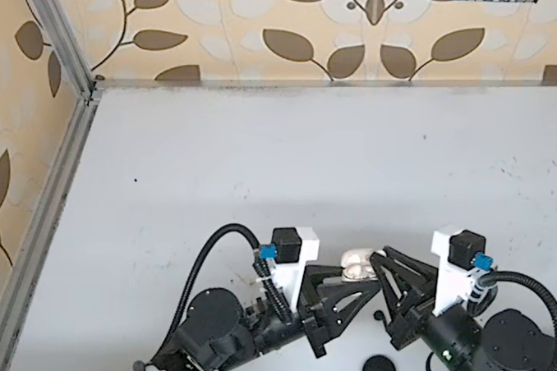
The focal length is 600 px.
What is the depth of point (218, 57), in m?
1.21
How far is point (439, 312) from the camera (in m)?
0.63
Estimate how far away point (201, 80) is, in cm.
126.4
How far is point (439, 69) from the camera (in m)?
1.23
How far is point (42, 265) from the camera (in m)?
0.99
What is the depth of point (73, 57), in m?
1.20
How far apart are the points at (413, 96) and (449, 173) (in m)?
0.21
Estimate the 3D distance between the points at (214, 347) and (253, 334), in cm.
5.8
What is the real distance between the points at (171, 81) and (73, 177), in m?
0.28
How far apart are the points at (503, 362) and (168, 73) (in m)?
0.94
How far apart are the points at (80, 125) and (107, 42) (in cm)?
18.2
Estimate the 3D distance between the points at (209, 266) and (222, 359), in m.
0.13
